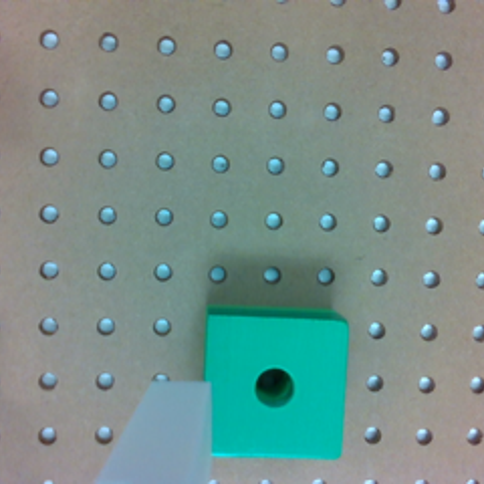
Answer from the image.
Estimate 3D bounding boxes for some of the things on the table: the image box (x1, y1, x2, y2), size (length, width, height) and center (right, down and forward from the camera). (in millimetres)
- green square block: [206, 307, 349, 460], [62, 58, 31], [14, 59, 275] mm

